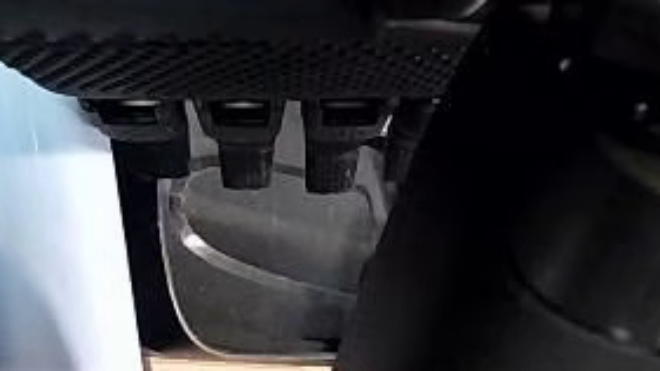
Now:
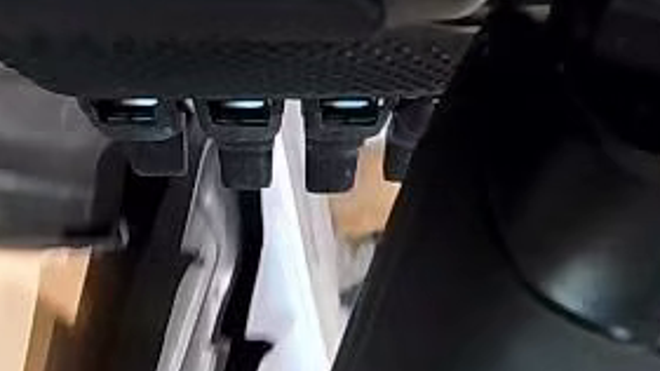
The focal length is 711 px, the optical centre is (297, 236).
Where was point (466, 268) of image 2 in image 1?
on the gripper
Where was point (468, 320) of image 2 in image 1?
on the gripper
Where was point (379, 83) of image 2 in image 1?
on the gripper
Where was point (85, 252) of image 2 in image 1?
[324, 358]
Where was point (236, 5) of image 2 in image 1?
on the gripper
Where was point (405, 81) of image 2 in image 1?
on the gripper
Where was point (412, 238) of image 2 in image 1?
on the gripper
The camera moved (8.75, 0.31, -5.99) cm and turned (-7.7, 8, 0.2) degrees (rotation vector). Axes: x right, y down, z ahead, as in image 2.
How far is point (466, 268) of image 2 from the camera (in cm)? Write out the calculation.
Match in image 1: it moves with the camera, so can't triangulate
Depth by eye: about 6.5 cm
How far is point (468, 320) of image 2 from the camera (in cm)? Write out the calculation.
Match in image 1: it moves with the camera, so can't triangulate
Depth by eye: about 6.5 cm
